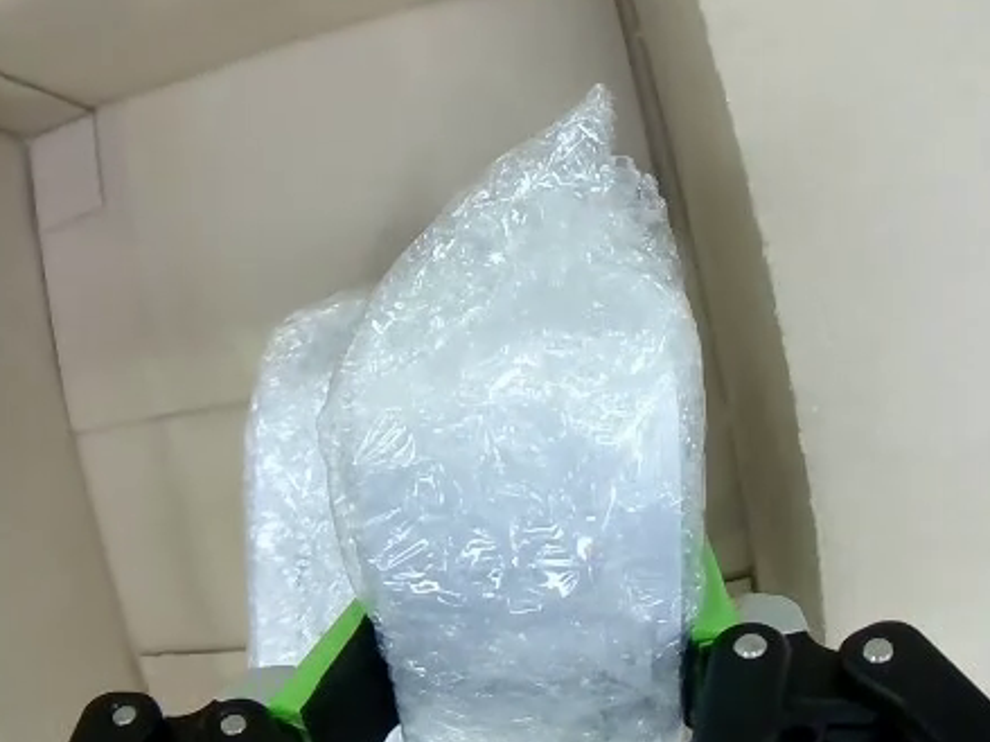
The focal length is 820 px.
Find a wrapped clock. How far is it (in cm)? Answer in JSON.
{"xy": [519, 431], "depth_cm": 11.3}
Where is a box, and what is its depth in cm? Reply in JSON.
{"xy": [319, 116], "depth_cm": 27.6}
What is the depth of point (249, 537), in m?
0.213
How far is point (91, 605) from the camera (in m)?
0.287
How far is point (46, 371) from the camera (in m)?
0.294
